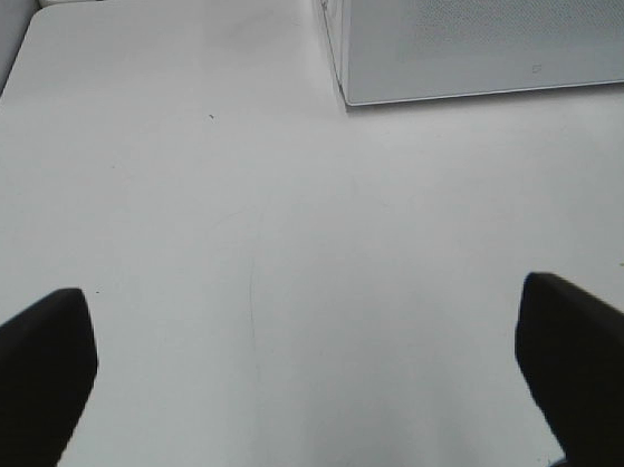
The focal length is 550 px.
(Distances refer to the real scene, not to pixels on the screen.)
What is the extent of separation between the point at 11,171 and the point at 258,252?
9.68 inches

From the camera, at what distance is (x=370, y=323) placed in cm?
39.4

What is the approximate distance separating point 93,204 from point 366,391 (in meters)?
0.28

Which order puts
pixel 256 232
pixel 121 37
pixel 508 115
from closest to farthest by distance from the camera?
pixel 256 232, pixel 508 115, pixel 121 37

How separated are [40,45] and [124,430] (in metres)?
0.47

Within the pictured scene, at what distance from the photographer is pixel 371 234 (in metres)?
0.44

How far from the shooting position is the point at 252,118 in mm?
531

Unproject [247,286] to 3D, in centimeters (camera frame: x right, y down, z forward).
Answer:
(-4.9, 4.0, 41.4)

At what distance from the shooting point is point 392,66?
1.590ft

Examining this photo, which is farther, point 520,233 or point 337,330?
point 520,233

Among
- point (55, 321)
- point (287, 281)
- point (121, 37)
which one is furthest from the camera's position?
point (121, 37)

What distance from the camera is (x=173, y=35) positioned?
621 mm

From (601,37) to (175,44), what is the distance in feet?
1.40

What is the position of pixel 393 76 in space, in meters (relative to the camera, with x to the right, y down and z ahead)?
(0.074, -0.142, 0.494)

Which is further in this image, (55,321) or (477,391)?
(477,391)

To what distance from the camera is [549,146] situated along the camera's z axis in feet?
1.63

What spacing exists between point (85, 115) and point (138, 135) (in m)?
0.07

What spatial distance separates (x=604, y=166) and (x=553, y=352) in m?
0.43

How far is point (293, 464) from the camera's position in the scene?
338 mm

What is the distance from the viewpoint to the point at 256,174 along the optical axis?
485 millimetres

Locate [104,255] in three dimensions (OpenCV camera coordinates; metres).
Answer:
(-0.164, 0.017, 0.435)

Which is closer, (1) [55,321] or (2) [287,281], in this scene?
(1) [55,321]

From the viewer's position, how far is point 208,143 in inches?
20.11
